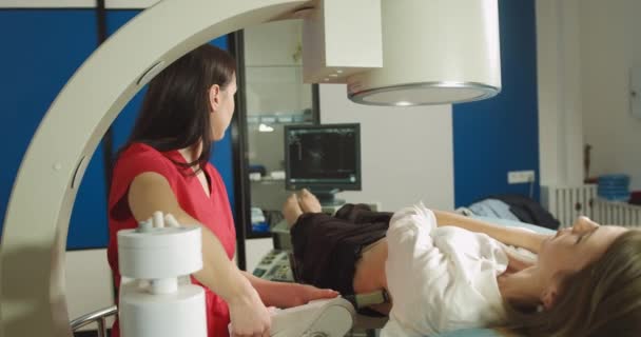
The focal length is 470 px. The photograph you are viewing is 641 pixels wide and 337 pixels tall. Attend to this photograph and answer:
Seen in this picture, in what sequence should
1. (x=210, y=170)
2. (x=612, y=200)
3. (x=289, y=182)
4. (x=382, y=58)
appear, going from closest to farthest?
1. (x=382, y=58)
2. (x=210, y=170)
3. (x=289, y=182)
4. (x=612, y=200)

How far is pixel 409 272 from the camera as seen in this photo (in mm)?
1070

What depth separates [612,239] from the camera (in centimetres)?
98

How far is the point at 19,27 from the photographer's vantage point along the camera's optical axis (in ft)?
10.0

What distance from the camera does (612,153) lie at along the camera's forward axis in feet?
12.1

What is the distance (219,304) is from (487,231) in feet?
2.99

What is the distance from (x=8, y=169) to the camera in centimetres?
309

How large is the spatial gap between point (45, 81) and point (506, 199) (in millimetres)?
3185

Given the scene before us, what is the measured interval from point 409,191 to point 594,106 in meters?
1.70

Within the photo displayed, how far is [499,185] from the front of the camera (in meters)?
3.74

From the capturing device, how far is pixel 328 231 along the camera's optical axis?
177 cm

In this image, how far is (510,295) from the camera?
3.73ft

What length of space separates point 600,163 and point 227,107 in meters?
3.72

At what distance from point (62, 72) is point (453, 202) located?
9.57ft

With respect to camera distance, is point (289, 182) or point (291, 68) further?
point (291, 68)

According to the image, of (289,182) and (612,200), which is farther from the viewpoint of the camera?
(612,200)

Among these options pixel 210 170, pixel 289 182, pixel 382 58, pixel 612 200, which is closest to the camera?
pixel 382 58

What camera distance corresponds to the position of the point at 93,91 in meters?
0.54

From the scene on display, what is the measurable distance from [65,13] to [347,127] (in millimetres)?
1996

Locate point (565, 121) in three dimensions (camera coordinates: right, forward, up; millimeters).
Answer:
(1943, 3742, 372)

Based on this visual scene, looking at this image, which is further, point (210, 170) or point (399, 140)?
point (399, 140)

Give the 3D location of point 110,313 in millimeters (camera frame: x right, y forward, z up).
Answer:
(-512, 1149, -353)

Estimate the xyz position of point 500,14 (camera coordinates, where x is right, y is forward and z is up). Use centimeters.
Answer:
(143, 376, 123)
